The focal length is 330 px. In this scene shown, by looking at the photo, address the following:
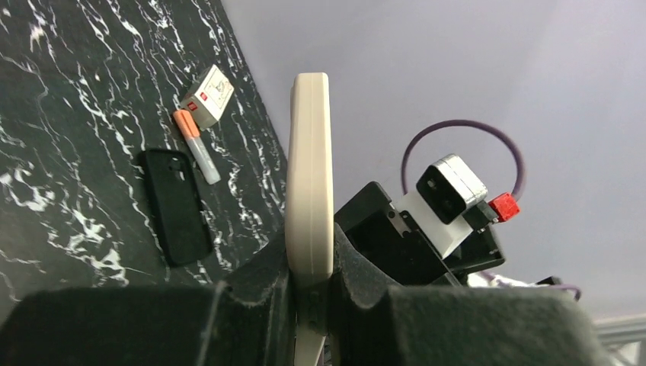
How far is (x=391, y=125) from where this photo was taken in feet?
2.390

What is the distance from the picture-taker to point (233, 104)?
64.2cm

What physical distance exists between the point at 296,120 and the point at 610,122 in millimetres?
744

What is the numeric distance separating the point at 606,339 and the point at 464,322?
0.913m

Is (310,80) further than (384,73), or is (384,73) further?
(384,73)

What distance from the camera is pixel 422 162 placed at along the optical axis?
0.726 m

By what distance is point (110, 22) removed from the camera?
433mm

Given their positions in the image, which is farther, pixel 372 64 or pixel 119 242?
pixel 372 64

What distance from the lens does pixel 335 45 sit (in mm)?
729

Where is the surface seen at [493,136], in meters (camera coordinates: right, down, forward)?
(0.361, -0.101, 0.670)

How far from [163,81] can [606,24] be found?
2.463ft

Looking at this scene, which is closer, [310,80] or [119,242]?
[310,80]

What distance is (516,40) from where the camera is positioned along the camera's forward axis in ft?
2.034

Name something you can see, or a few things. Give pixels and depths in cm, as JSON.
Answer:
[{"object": "orange cap", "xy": [187, 124], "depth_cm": 47.8}, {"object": "phone case", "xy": [178, 212], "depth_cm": 42.4}, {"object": "little white box", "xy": [209, 93], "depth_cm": 52.0}]

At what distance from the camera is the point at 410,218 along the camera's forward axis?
27.0 centimetres

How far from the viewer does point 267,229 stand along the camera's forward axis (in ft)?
1.970

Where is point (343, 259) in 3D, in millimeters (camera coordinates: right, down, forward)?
(8, 21, 96)

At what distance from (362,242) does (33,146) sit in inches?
12.28
